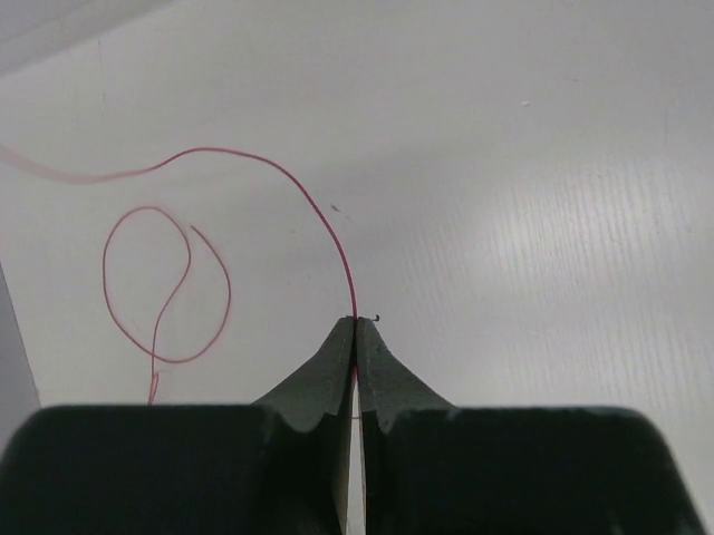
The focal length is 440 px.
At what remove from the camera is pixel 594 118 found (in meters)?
0.256

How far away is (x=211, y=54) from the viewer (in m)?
0.301

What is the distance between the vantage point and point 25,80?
0.337m

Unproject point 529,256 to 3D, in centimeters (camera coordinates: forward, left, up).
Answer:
(27.3, -10.6, 1.1)

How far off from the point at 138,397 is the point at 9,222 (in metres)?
0.180

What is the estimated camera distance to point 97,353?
352 mm

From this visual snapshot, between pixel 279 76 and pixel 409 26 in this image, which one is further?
pixel 279 76

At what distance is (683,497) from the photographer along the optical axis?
0.095 feet

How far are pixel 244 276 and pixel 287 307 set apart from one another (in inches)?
1.50

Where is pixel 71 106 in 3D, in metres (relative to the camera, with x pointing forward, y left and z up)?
(0.330, 0.219, 0.128)

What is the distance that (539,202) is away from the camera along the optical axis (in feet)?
0.879

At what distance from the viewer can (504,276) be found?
0.910 ft

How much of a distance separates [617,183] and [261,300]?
24.2 cm

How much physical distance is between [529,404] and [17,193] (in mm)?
422

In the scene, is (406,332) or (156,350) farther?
(156,350)

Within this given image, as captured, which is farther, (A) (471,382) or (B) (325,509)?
(A) (471,382)

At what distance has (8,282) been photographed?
1.193ft
